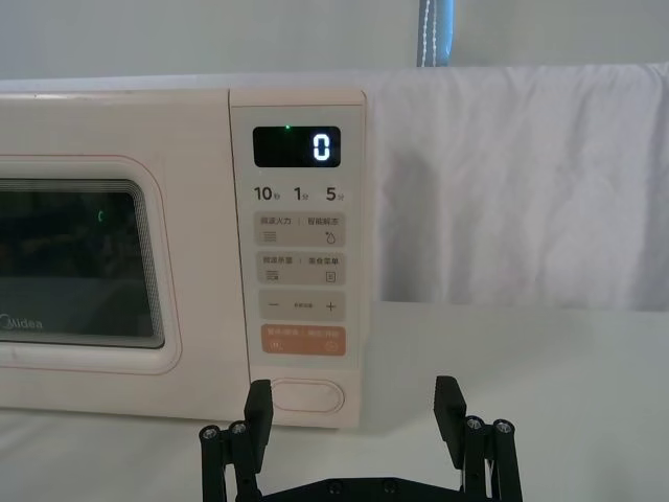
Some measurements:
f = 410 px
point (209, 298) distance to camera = 11 inches
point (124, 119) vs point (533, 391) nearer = point (124, 119)
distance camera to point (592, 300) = 24 inches
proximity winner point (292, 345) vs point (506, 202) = point (292, 345)
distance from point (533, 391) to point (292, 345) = 9 inches
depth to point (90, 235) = 11 inches
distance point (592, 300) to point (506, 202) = 8 inches
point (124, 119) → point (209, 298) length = 5 inches
